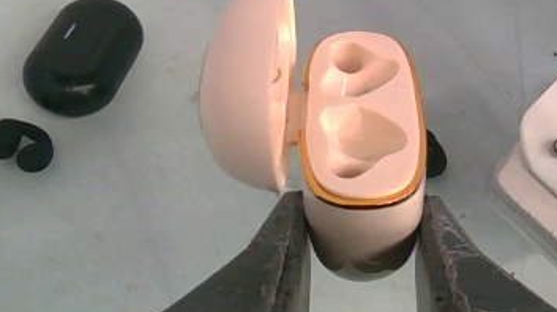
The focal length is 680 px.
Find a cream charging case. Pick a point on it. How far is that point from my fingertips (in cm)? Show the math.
Where the fingertips would meet: pixel (370, 211), depth ~ 14.9 cm
Cream charging case: pixel (351, 114), depth ~ 12.7 cm
Forward = object depth - fingertip depth = 12.7 - 14.9 = -2.2 cm
Right of the fingertips ~ -0.3 cm
Down from the fingertips ~ -2.1 cm
Distance = sqrt(forward**2 + right**2 + down**2) = sqrt((-2.2)**2 + (-0.3)**2 + (-2.1)**2) = 3.1 cm
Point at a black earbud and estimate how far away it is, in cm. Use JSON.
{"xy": [11, 130], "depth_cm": 27.7}
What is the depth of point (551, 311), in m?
0.09
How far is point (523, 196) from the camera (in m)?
0.19
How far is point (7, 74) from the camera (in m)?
0.30
